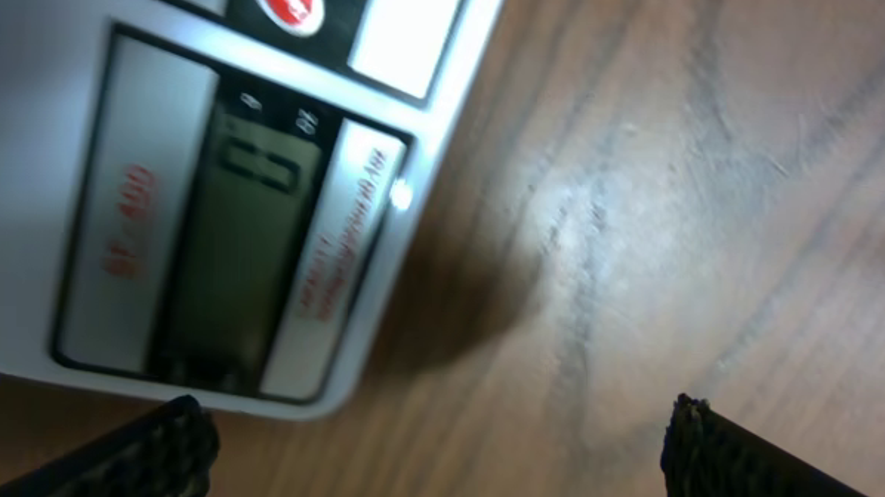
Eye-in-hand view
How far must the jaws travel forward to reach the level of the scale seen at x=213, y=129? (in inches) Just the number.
0.8

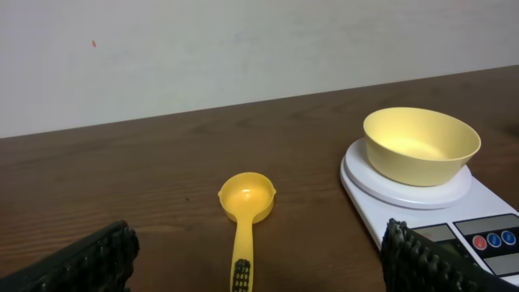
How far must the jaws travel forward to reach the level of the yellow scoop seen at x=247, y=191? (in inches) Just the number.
8.0

